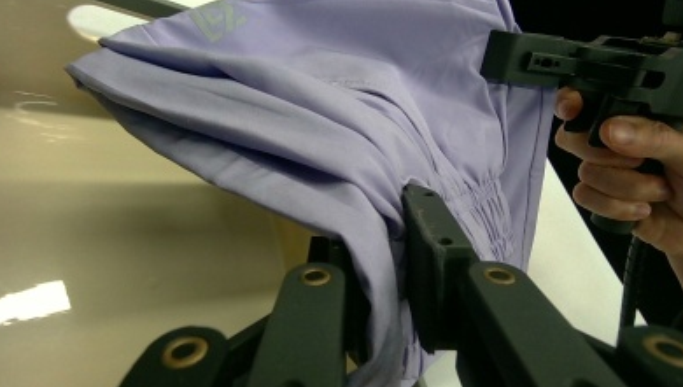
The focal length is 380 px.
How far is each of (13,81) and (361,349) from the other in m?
0.25

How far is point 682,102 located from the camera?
0.17 metres

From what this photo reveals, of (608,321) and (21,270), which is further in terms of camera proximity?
(608,321)

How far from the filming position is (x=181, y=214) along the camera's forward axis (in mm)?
251

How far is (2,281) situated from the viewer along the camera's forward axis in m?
0.18

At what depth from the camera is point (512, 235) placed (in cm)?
21.3

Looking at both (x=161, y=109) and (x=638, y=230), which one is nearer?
(x=161, y=109)

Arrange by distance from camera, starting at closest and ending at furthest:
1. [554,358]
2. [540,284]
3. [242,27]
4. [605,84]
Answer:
[554,358], [242,27], [605,84], [540,284]

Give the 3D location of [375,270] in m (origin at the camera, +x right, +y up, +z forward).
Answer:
(0.007, -0.017, 0.083)

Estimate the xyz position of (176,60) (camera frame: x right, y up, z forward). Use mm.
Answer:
(-43, 35, 100)

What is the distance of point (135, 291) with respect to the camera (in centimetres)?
21.4

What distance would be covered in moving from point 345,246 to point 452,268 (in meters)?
0.02

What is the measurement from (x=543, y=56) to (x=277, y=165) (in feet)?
0.54

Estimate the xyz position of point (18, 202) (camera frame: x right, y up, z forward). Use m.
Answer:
(-0.169, -0.005, 0.203)

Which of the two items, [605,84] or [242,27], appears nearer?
[242,27]

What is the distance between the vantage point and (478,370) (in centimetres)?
6.7

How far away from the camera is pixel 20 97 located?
0.734 ft

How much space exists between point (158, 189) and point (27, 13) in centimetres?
11.2

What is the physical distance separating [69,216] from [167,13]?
0.414 ft

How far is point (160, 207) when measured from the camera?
0.804 ft

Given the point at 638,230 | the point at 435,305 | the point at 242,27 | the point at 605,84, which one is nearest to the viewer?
the point at 435,305

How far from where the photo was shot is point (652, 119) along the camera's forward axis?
20.7 cm

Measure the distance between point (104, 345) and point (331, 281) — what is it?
0.18 m
